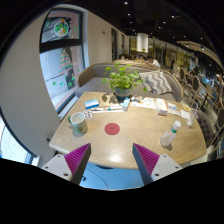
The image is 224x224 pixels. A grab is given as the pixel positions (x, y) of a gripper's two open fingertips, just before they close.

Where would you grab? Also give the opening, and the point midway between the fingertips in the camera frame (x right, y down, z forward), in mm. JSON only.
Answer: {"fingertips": [[71, 125], [86, 119]], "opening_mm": 90, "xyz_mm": [-180, 60, 453]}

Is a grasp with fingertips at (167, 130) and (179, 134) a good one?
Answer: No

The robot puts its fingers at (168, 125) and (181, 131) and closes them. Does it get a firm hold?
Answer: Yes

